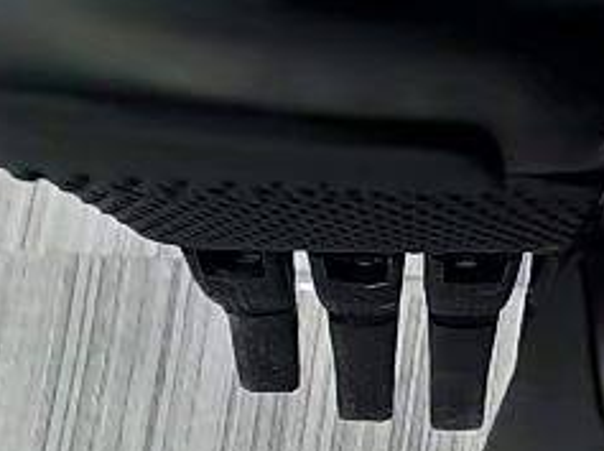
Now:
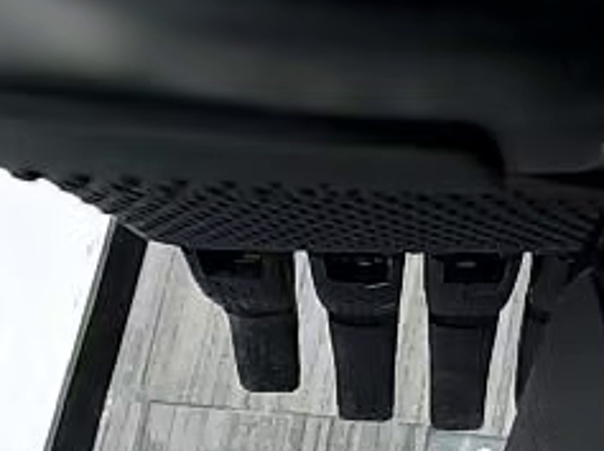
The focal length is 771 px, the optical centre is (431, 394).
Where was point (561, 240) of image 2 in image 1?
on the gripper
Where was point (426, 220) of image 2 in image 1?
on the gripper
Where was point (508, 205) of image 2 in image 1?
on the gripper
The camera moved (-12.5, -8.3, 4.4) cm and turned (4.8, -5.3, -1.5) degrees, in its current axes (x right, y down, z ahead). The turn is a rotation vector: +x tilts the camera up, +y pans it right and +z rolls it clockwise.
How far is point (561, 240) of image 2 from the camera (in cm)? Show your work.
Match in image 1: it moves with the camera, so can't triangulate
Estimated depth ≈ 8.2 cm
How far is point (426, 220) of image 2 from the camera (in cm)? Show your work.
Match in image 1: it moves with the camera, so can't triangulate
Estimated depth ≈ 7.8 cm
